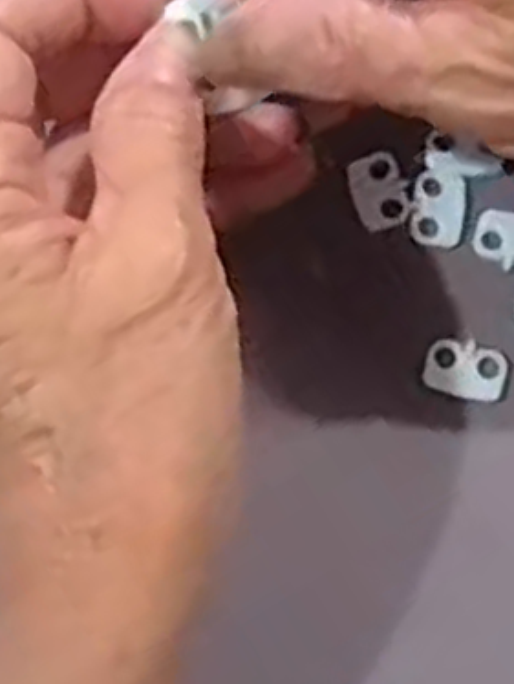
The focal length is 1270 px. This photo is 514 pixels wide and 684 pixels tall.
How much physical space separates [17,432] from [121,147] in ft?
0.189

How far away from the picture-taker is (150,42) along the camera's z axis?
25.6 centimetres

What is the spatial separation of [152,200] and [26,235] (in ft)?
0.077

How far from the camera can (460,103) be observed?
24.4 cm

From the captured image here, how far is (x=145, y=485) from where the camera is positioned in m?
0.216

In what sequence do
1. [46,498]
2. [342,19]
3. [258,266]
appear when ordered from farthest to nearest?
[258,266] → [342,19] → [46,498]

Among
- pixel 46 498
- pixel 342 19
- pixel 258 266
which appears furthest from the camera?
pixel 258 266

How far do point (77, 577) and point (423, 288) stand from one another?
0.407ft

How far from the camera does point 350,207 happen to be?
306mm

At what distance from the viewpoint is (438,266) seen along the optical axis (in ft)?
1.000

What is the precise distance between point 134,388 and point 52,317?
19mm

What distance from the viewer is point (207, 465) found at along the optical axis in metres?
0.220

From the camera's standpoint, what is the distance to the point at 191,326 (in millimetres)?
224

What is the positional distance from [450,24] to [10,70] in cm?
8.3

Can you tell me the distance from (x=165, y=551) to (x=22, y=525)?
0.026m

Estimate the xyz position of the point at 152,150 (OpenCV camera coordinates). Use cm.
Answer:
(-1.9, -3.5, 23.2)

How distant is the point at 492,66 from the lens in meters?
0.238

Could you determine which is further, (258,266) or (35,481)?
(258,266)

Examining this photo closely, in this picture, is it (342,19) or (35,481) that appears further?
(342,19)

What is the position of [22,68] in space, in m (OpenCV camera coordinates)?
(-0.044, -0.052, 0.238)

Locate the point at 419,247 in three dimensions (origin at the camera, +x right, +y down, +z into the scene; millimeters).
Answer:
(39, -22, 305)

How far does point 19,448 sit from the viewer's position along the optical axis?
217 mm
